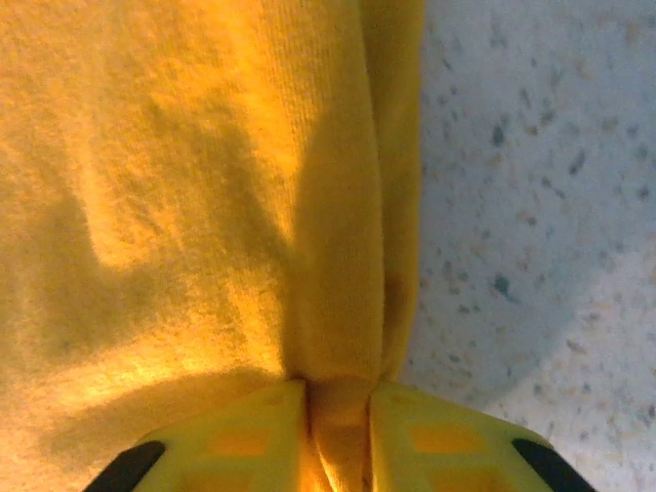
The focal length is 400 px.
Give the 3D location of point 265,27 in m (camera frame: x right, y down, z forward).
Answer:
(-0.012, -0.043, 0.076)

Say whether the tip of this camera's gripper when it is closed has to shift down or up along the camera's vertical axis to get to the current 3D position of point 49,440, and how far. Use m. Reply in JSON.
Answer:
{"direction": "down", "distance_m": 0.023}

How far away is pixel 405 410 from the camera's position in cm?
7.4

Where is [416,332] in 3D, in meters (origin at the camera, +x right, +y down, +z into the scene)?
(0.020, 0.019, 0.092)

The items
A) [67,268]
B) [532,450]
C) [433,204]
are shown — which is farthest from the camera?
[67,268]

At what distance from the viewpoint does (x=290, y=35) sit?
76 millimetres

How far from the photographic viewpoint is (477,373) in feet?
0.298

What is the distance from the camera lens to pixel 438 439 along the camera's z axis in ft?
0.221

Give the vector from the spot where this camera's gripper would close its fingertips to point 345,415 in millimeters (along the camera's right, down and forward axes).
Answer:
(2, 3, -3)

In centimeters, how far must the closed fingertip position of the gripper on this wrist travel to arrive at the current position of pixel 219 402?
3.3

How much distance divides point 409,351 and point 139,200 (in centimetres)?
7.2

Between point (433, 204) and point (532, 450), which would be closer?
point (532, 450)

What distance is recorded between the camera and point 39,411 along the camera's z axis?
118mm

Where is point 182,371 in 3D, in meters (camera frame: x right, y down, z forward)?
(-0.038, 0.032, 0.104)

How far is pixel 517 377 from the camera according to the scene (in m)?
0.089

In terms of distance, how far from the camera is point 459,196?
0.274ft

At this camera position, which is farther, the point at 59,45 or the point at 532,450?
the point at 59,45

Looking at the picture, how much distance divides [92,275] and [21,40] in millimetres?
57

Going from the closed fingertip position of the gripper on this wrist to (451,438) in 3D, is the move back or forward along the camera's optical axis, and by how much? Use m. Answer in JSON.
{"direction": "back", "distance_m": 0.027}

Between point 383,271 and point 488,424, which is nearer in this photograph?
point 488,424

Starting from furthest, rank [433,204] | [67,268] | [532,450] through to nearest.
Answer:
[67,268] > [433,204] > [532,450]

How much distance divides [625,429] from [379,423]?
0.192 ft

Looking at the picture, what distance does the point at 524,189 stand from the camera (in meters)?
0.081

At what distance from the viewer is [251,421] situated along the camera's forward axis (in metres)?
0.071

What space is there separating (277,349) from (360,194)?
4.2 cm

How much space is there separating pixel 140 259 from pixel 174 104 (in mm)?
38

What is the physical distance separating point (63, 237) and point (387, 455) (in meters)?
0.096
